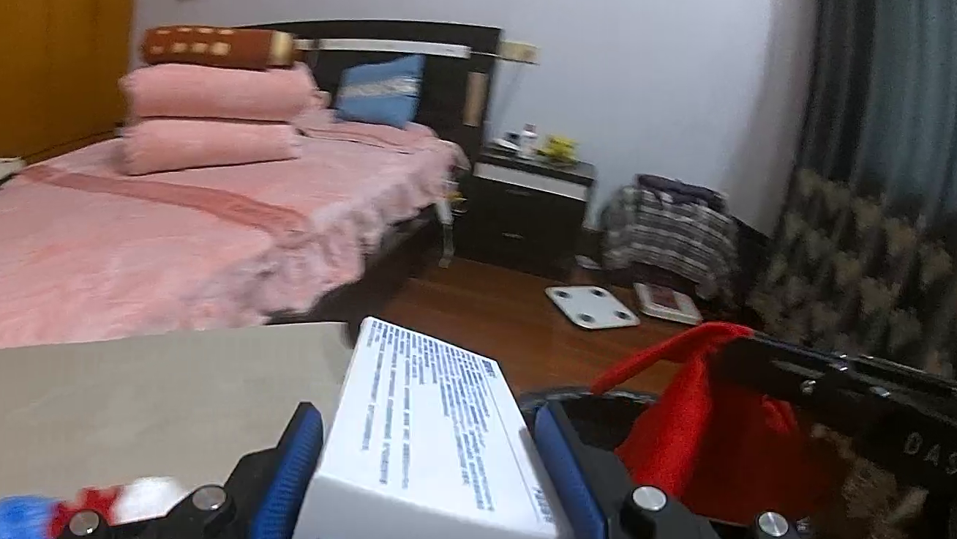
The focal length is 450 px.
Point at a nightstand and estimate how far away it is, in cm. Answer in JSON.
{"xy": [522, 220], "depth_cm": 181.2}
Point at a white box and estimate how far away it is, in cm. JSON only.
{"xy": [428, 504], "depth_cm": 7.7}
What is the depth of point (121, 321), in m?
0.549
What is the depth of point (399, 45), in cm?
196.1
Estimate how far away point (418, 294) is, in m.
1.639
